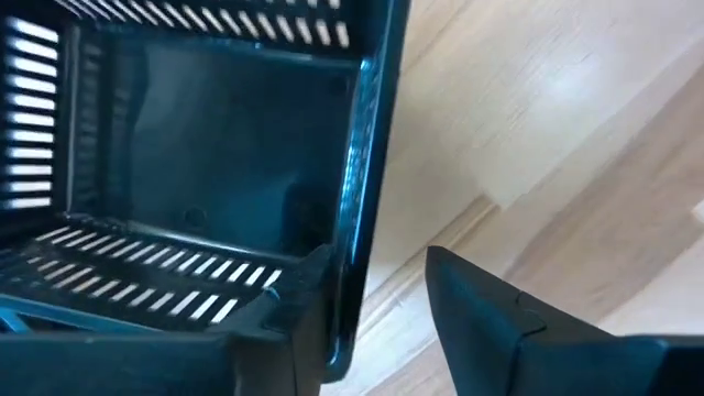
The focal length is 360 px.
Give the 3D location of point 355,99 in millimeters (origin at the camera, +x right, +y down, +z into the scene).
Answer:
(0, -37, 131)

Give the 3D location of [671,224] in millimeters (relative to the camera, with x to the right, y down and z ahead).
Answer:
(117, 9, 131)

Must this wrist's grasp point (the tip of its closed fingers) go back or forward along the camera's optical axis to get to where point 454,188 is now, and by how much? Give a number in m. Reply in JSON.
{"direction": "forward", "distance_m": 0.030}

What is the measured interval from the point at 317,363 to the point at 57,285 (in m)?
0.09

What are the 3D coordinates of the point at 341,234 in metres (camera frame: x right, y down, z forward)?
(-0.005, 0.013, 0.136)

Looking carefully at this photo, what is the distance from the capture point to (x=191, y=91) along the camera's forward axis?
13.9 cm

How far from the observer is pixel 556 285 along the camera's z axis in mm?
138

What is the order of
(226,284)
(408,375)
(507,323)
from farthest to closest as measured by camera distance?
(408,375) > (226,284) > (507,323)

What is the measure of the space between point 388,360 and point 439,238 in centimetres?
5.7

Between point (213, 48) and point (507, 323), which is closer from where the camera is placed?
point (507, 323)

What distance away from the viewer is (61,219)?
0.15 m

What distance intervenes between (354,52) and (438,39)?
0.03 m

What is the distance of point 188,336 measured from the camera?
3.7cm

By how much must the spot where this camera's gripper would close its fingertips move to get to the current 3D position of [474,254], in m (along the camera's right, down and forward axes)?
(0.037, 0.002, 0.032)

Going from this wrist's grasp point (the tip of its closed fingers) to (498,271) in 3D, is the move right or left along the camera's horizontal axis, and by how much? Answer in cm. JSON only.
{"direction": "right", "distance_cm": 4.7}

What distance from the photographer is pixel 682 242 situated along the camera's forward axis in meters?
0.13

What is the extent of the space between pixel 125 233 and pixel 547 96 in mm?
175

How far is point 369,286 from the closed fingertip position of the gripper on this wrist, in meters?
0.04

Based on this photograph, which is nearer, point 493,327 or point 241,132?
point 493,327

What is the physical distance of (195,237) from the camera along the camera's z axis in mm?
147

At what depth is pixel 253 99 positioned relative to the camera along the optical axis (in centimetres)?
13.7

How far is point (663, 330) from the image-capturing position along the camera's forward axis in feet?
0.44

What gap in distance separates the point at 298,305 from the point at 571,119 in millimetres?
122

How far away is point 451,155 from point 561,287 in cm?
6.7

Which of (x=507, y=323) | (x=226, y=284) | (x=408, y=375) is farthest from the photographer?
(x=408, y=375)

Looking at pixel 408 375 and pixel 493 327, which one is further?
pixel 408 375

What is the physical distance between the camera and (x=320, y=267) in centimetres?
8.7
